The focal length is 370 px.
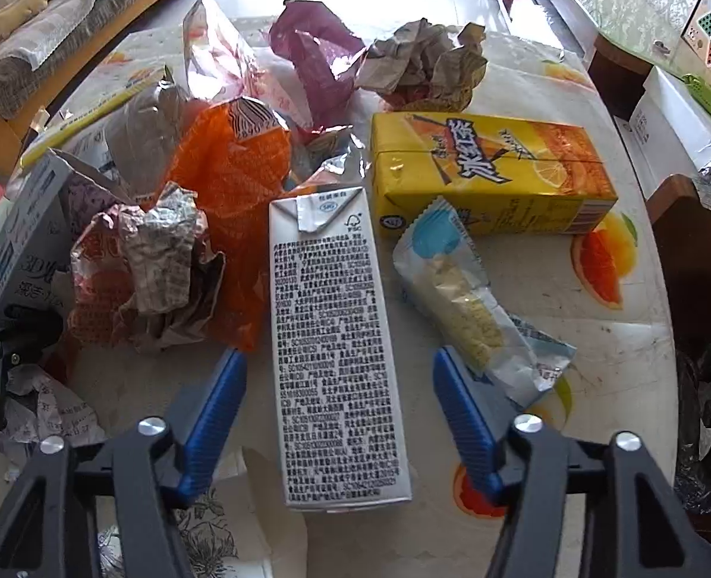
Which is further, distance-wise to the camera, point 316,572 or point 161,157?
point 161,157

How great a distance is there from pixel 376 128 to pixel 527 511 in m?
0.165

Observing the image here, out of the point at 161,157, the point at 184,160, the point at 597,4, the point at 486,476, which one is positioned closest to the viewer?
the point at 486,476

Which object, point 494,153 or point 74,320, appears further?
point 494,153

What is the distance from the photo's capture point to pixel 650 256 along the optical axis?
17.7 cm

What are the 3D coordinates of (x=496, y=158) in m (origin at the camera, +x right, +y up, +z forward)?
(0.069, 0.062, 0.159)

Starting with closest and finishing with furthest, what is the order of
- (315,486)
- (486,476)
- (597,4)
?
(486,476), (315,486), (597,4)

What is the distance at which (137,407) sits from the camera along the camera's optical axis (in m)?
0.147

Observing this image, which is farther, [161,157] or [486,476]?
[161,157]

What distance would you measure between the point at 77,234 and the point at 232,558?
145mm

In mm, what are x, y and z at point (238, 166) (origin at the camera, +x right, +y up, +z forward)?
(-46, 47, 132)

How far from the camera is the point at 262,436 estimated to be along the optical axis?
14.5cm

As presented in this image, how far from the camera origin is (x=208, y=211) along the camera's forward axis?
13.9 cm

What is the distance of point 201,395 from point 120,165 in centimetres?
14.6

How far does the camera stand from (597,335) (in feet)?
0.523

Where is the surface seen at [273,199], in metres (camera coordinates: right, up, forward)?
(-0.032, 0.035, 0.140)

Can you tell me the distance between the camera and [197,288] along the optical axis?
4.68 inches

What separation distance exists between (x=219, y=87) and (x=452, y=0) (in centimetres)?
163.6

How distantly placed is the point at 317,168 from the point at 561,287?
0.139 m

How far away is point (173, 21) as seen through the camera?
1.164 m

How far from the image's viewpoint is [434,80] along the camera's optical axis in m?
0.173

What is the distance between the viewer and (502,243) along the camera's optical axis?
18.1cm

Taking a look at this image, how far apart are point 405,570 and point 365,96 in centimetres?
27.6
